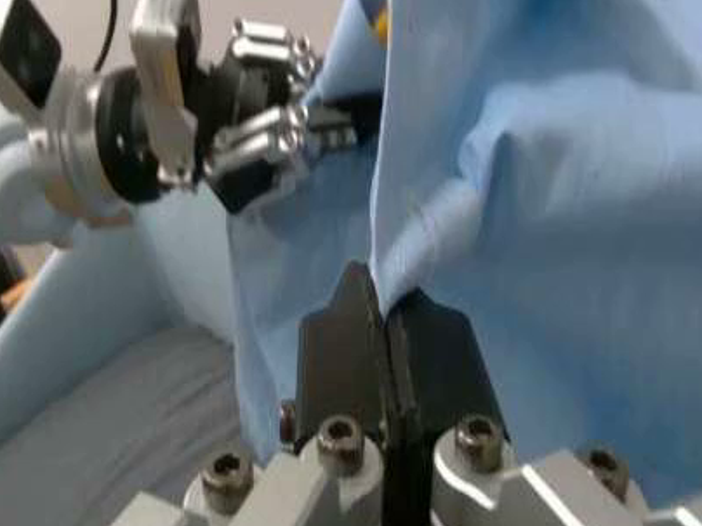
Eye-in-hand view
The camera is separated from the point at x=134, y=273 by 1.57 m.
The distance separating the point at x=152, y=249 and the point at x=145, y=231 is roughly 0.04 m.
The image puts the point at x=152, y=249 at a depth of 1.56 m.
